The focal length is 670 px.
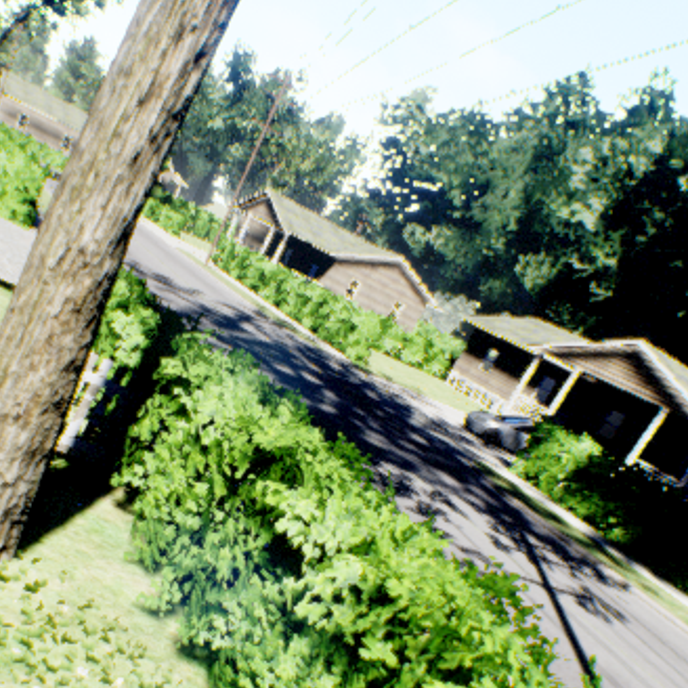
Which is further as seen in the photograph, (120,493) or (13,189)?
(13,189)

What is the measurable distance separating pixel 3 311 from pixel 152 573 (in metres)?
8.15

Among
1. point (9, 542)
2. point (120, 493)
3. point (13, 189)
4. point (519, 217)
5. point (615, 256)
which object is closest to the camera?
point (9, 542)

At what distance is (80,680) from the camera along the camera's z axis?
431cm

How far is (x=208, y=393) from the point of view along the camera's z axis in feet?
20.1

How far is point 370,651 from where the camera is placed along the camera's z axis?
3581mm

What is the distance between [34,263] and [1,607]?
104 inches

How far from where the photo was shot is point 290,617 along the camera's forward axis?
4333mm

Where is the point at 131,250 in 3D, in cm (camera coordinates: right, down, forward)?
(-1048, -445, 3273)

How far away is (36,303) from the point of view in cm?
476

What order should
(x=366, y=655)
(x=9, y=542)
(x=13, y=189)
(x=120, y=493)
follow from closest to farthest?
(x=366, y=655) → (x=9, y=542) → (x=120, y=493) → (x=13, y=189)

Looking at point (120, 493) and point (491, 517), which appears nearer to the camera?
point (120, 493)

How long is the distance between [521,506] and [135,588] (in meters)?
15.0

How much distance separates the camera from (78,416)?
733 cm

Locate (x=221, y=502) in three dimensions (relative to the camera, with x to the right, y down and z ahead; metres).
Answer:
(-1.11, 1.43, 5.83)

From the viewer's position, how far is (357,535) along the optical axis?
4158mm

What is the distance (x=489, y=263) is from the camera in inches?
3391

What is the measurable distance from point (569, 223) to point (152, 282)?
65.1 m

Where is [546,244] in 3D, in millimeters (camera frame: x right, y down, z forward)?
(21405, -10083, 81196)

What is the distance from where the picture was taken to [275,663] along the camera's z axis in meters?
4.03

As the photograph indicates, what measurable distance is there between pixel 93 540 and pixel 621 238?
194 ft

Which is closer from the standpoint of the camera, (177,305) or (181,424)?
(181,424)

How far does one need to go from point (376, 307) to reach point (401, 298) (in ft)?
8.02
